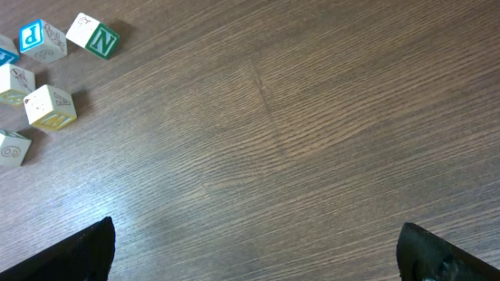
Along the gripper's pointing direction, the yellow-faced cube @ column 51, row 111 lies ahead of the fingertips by 18.5 cm.
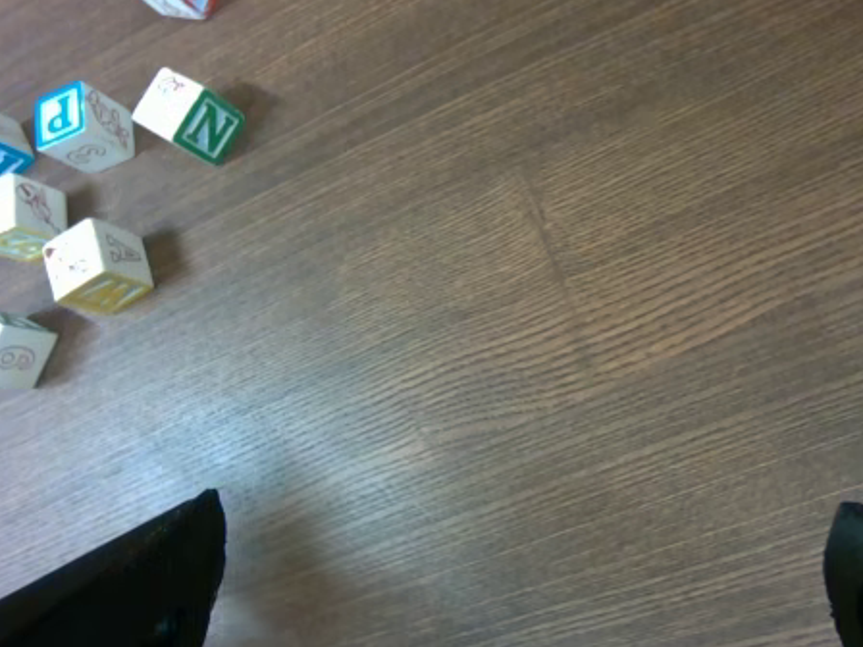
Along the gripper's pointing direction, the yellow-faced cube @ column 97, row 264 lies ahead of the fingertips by 18.8 cm.
